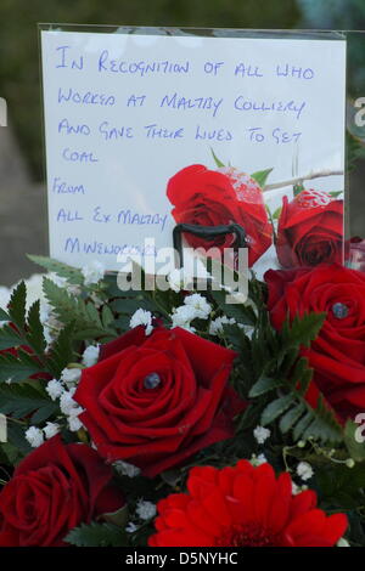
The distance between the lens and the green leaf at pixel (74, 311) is 468 millimetres.
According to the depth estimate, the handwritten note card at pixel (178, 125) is 495 millimetres from the camera.
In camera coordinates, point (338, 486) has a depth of 410 millimetres.
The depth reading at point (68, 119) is 500 millimetres.
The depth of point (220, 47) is 489 millimetres.
